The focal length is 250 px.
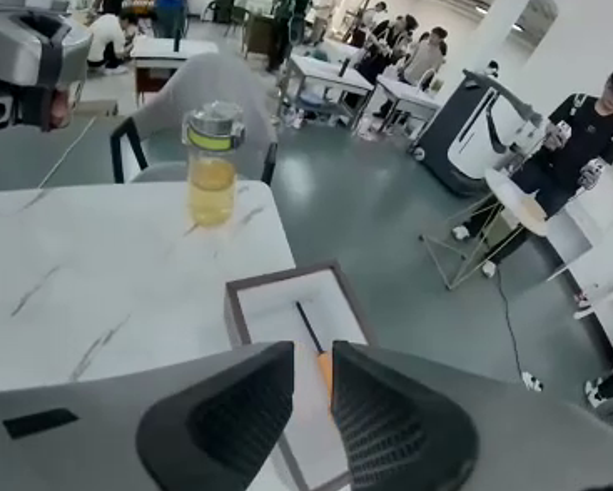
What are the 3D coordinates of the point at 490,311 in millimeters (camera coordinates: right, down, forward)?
(1242, 477, 1477)

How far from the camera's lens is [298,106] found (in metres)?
1.91

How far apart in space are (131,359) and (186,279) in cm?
11.8

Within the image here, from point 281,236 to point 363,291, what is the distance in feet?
3.20

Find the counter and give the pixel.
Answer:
(62,274)

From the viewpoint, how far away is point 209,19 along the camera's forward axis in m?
4.10

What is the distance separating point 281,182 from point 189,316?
136.9 cm

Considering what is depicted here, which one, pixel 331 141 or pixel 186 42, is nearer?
pixel 186 42

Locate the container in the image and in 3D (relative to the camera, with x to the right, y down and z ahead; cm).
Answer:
[283, 278], at (-2.4, 3.4, 25.8)

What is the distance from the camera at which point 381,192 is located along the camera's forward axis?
183.5 cm

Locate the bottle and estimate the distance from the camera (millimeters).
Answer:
(211,172), 289 millimeters

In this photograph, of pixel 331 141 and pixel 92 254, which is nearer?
pixel 92 254

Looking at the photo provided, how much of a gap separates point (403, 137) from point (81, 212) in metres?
2.95

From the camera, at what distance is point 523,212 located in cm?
103.5

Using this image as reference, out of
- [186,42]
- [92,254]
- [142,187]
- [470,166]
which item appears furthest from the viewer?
[470,166]

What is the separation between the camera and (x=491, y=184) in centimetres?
107.2

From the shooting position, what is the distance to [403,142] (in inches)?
99.04

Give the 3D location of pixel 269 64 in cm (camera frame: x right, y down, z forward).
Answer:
(-57.2, -267.0, 317.7)

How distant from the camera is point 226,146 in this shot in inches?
10.26

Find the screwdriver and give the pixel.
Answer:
[308, 326]

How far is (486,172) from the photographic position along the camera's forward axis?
3.855 ft
